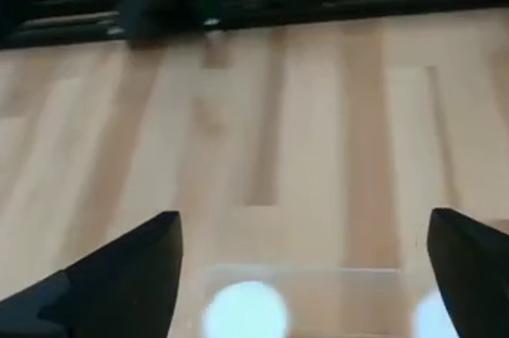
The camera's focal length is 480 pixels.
Forward gap along the gripper's axis between gripper tips and the round white cap located at column 248, row 313 (mm)?
109 mm.

From the jaws, how far left or right is the round white cap located at column 248, row 313 (mm)?
Left by 20 mm.

What up/down adjustment of the end effector, in its own frame, centers it on the round white cap located at column 248, row 313 (mm)?
Down by 111 mm.

